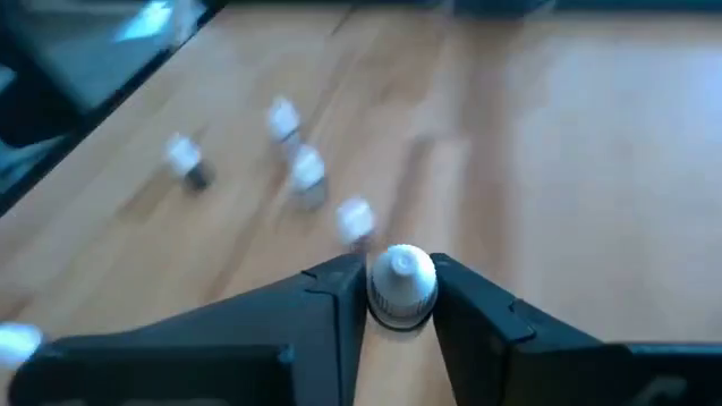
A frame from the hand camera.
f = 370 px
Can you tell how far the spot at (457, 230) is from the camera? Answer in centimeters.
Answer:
24.6 cm
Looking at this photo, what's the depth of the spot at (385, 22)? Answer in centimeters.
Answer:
43.7 cm
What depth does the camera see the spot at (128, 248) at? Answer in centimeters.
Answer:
27.1 cm
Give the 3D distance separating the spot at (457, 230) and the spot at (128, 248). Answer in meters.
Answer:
0.238 m
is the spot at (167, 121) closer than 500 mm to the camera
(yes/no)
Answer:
yes
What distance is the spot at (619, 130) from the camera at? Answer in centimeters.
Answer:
28.4 cm
